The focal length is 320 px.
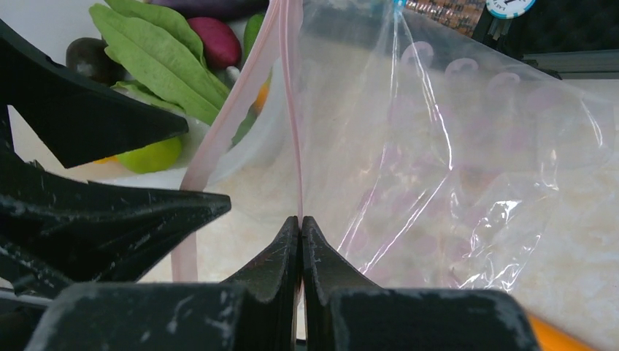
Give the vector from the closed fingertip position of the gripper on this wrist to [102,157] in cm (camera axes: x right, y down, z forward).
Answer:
(-12.8, -3.3, 5.0)

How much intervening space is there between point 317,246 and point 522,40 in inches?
11.80

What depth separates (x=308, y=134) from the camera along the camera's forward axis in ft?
1.241

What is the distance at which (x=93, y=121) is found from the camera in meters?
0.178

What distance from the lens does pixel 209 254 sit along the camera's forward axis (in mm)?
403

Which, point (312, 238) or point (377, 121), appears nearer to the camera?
point (312, 238)

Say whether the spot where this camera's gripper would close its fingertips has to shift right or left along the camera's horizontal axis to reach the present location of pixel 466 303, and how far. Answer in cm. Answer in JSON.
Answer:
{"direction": "right", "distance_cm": 2.0}

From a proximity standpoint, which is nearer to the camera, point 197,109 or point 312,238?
point 312,238

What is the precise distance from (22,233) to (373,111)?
32.6 cm

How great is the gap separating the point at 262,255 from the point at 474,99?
1.085 feet

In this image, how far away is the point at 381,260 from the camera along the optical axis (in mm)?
354

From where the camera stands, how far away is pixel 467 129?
1.117ft

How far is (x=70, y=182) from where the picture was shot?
0.112 m

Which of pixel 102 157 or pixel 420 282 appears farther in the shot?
pixel 420 282

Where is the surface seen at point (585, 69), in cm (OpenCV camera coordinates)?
(22.1, -8.6, 25.0)

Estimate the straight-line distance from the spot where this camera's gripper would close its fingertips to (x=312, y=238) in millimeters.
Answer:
38

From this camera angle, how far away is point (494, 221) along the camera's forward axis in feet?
1.089

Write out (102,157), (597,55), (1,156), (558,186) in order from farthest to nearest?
(558,186), (597,55), (102,157), (1,156)

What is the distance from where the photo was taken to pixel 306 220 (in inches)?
5.40

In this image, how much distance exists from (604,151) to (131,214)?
0.414 meters

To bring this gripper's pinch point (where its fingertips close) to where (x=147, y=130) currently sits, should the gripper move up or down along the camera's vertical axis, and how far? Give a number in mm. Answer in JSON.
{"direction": "up", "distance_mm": 51}

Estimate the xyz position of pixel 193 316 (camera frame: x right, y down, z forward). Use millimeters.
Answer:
(-12, 14, 31)

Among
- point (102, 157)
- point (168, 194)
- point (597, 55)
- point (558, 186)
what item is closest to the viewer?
point (168, 194)

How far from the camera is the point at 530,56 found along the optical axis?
26.6cm

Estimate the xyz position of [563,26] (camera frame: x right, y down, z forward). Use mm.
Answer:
(220, -131, 270)

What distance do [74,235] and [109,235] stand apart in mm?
14

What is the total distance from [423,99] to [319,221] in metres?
0.181
